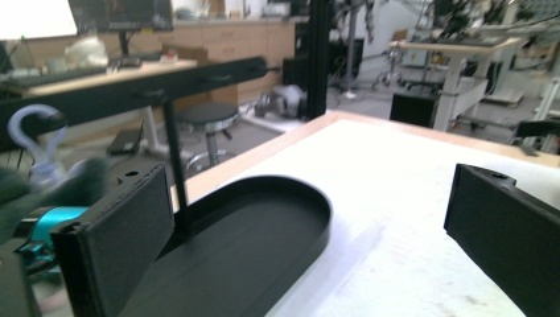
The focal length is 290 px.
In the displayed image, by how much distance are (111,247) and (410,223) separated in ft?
1.204

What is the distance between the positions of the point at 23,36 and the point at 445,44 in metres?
2.268

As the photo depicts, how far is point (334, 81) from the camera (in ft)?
12.171

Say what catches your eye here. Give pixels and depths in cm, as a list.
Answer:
- toy (41, 192): 18.7 cm
- tray (264, 225): 36.1 cm

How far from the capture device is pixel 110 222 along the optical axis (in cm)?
6.0

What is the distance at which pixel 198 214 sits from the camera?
1.185 feet

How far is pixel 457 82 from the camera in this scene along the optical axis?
1829 millimetres

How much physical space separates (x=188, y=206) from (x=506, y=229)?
311 millimetres

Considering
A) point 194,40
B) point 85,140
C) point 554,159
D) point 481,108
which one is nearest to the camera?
point 554,159

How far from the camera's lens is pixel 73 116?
0.661ft

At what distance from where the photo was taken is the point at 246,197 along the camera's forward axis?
16.19 inches

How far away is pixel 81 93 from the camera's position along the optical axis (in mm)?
202

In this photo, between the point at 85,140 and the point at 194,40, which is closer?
the point at 85,140

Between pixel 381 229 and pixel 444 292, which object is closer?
pixel 444 292

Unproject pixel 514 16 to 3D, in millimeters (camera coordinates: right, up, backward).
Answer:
(1703, 1033, -2071)

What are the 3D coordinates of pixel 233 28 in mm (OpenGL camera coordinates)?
(-466, 1283, -2817)

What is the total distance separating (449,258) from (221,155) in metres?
1.578

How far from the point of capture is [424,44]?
187.3cm
